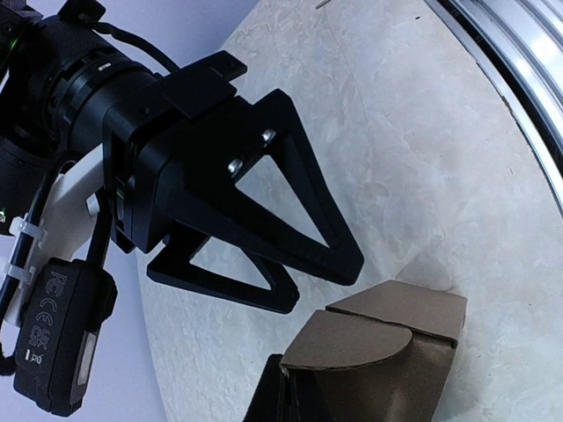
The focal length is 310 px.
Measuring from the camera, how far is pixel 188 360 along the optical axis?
0.452 metres

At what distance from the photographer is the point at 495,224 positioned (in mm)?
171

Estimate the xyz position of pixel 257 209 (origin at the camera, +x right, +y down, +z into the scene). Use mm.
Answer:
(-8, -1, 99)

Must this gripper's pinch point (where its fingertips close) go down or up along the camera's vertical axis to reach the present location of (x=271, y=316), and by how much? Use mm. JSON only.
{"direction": "down", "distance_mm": 61}

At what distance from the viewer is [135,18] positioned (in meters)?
0.405

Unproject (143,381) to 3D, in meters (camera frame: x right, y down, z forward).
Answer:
(-0.300, 0.366, 0.557)

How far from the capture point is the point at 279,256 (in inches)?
4.17

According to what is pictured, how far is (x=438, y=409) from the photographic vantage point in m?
0.181

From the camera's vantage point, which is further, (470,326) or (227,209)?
(470,326)

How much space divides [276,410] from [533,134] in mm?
212

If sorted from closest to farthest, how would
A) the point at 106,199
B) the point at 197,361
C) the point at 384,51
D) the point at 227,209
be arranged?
the point at 227,209
the point at 106,199
the point at 384,51
the point at 197,361

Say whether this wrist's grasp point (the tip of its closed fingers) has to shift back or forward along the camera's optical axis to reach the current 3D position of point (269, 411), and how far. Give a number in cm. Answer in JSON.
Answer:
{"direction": "back", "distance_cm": 3.2}

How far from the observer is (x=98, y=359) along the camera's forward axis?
51.6cm

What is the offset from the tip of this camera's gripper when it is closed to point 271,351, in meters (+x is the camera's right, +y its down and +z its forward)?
(-0.014, 0.101, 0.221)

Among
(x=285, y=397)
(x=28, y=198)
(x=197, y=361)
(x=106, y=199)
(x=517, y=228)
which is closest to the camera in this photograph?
(x=285, y=397)

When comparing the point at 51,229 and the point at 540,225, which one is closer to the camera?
the point at 51,229

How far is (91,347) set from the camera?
8.7 cm

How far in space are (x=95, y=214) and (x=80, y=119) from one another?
0.136 ft

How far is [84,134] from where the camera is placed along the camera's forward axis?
110 millimetres

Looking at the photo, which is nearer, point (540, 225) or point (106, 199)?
point (106, 199)

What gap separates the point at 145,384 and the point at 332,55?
68.9 centimetres

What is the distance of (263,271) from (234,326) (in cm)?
23.5

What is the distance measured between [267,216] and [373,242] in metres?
0.160

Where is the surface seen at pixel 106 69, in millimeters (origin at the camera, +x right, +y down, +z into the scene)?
(-77, -63, 111)

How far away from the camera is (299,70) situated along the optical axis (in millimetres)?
313

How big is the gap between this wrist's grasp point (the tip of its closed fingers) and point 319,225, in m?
0.056

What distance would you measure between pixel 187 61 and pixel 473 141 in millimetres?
501
